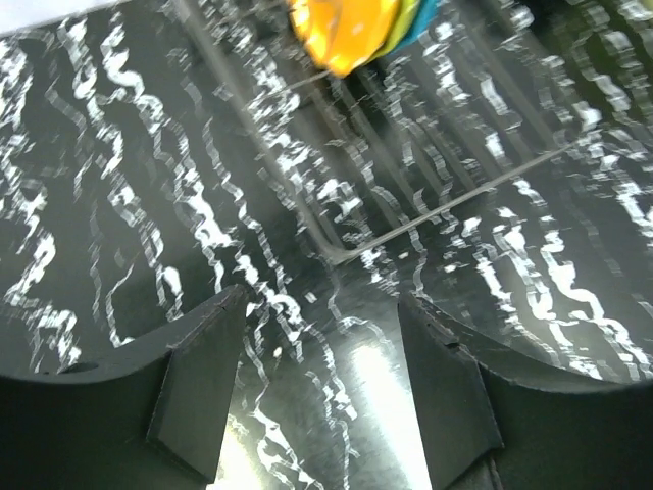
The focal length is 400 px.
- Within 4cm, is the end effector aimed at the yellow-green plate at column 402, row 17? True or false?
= false
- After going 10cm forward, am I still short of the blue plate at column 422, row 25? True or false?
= true
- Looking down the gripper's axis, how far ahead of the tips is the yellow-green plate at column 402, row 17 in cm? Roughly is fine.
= 29
